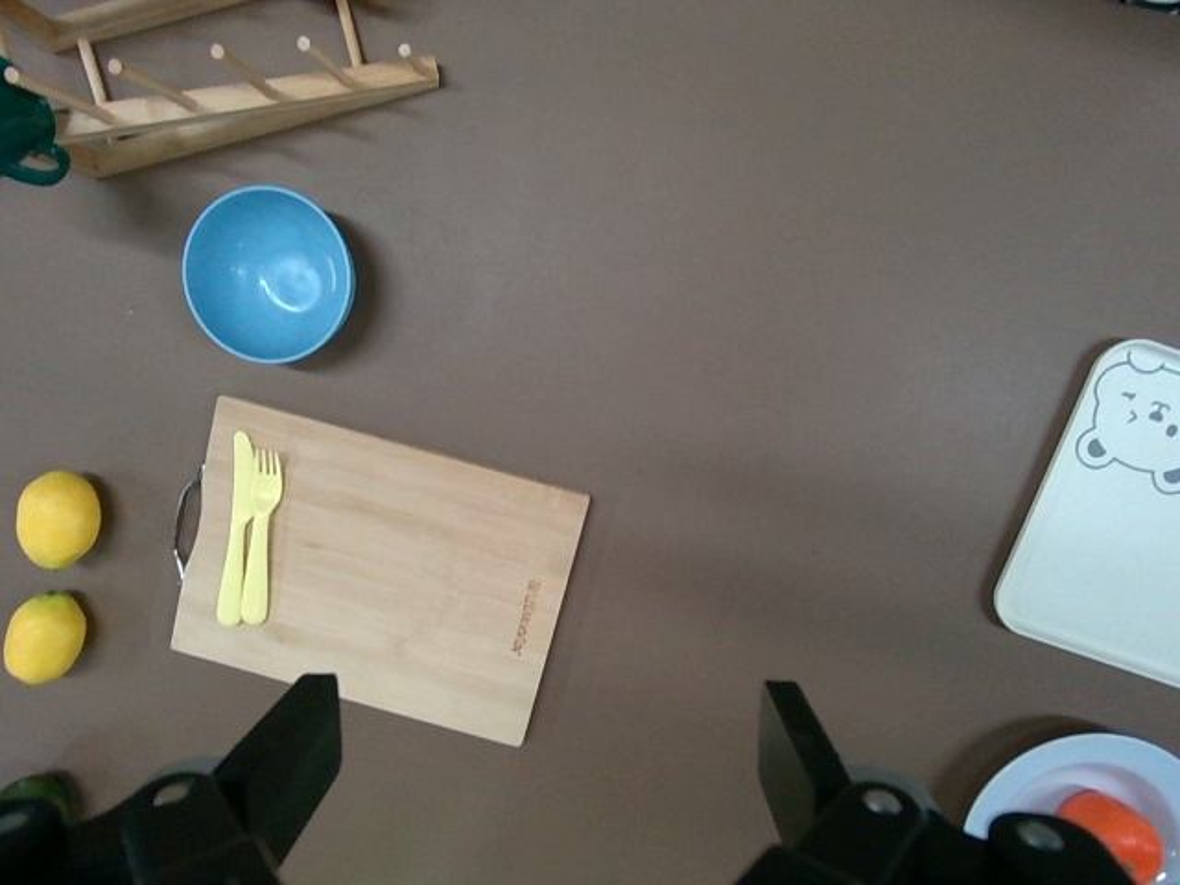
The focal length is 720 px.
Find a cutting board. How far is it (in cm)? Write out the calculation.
Location: (419, 563)
Edges: (200, 524), (555, 622)
Size in pixels = √((555 - 200)² + (622 - 524)²) = 368 px
Actual size ≈ 32.4 cm
Distance = focal length · actual size / size in pixels = 720 · 32.4 / 368 = 63.4 cm
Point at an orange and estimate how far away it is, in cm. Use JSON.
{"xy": [1112, 821], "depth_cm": 60.4}
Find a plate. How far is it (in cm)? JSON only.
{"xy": [1120, 766], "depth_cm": 61.3}
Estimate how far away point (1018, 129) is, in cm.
57.0
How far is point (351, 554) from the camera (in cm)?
62.3
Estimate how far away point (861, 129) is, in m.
0.57
